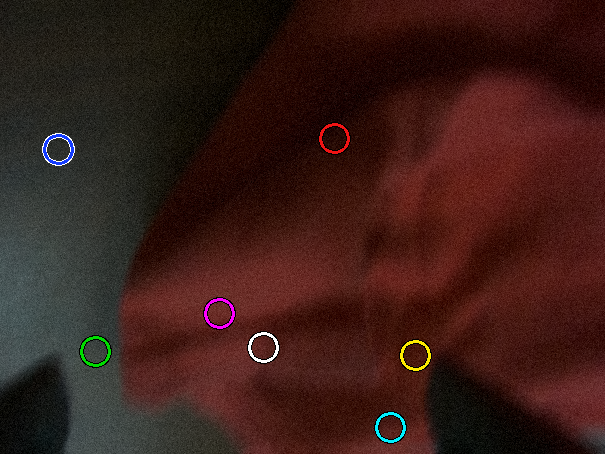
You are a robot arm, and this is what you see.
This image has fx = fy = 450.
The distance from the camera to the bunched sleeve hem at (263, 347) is 11.3 centimetres.
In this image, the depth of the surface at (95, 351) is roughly 12.5 centimetres.
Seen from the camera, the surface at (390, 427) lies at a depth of 12.4 centimetres.
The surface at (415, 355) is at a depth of 12.1 centimetres.
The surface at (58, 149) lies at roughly 9.4 centimetres from the camera.
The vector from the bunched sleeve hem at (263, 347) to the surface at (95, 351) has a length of 5.2 centimetres.
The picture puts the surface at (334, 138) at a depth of 8.9 centimetres.
